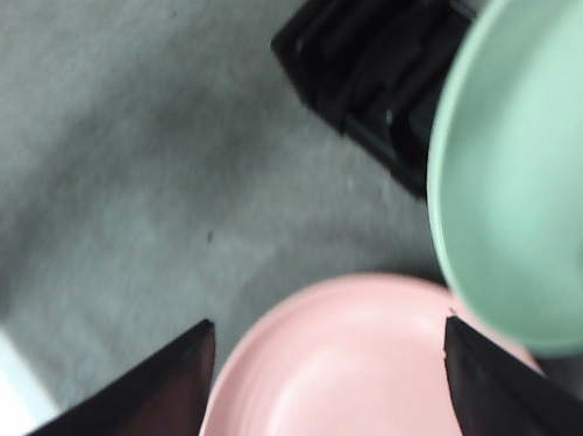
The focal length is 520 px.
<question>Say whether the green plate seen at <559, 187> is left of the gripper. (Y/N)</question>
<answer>N.</answer>
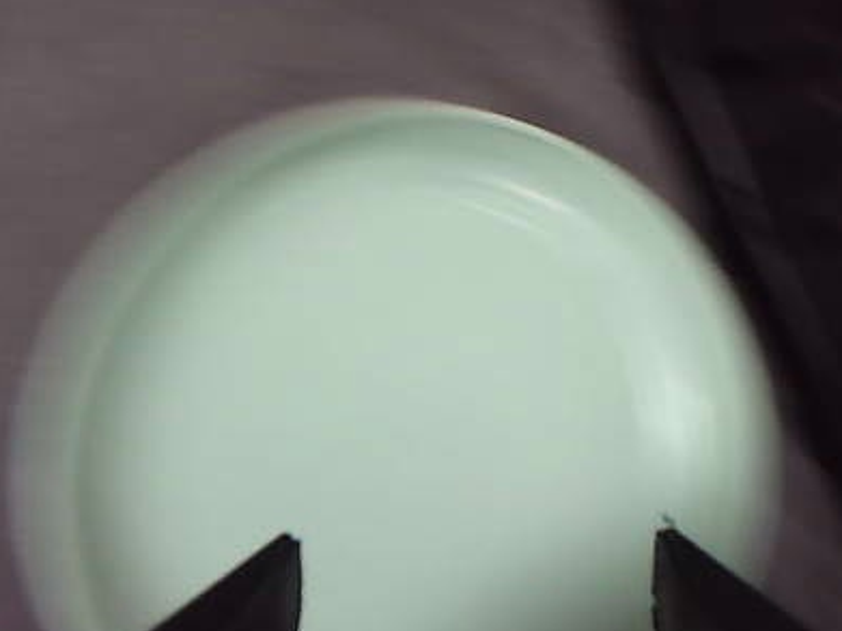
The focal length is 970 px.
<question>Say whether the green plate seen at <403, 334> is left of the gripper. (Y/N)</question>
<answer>Y.</answer>
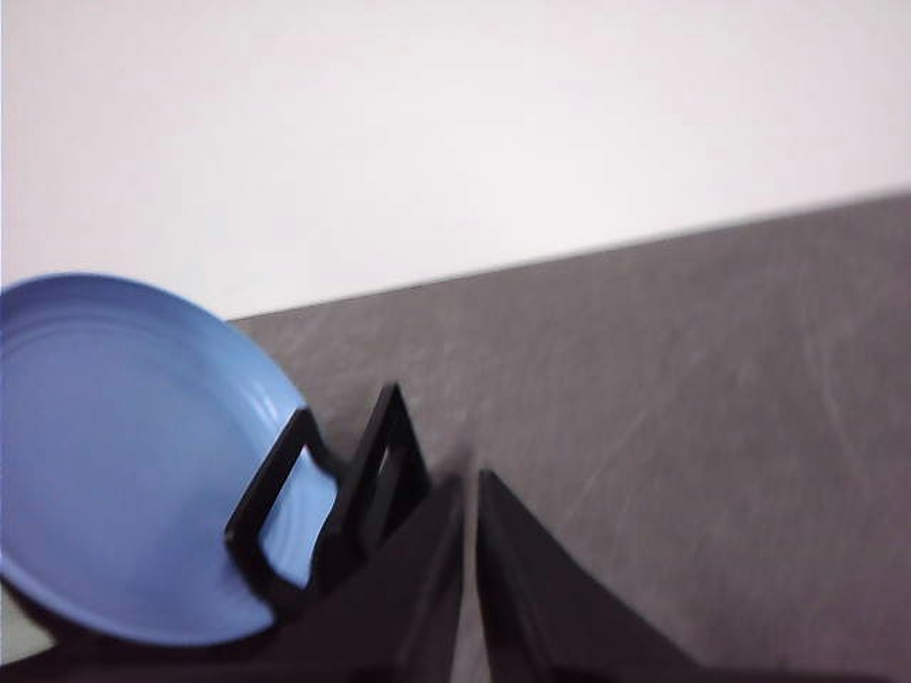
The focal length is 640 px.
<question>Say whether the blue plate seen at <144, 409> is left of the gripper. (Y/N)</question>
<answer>Y.</answer>
